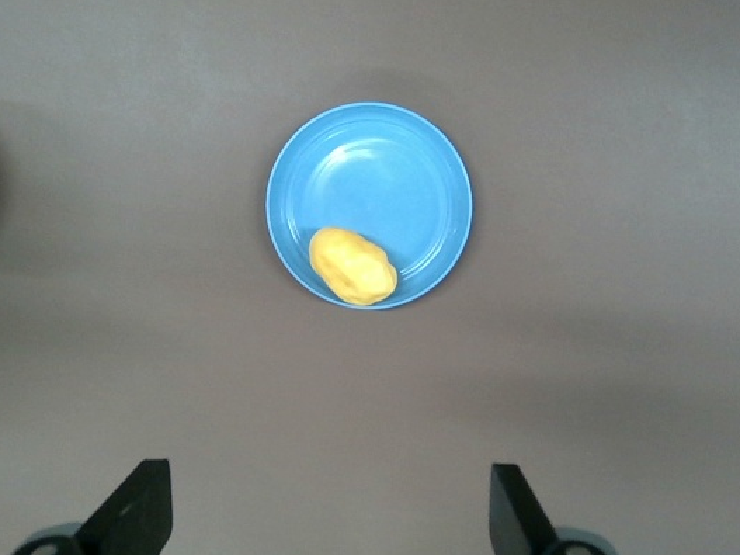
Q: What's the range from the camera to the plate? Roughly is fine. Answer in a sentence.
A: From where the picture was taken, the plate is about 53 cm away.
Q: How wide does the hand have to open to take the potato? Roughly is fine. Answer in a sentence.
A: Side to side, the width of the potato is about 6 cm.
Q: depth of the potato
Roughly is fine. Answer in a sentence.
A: The camera sees the potato at a depth of 51 cm.
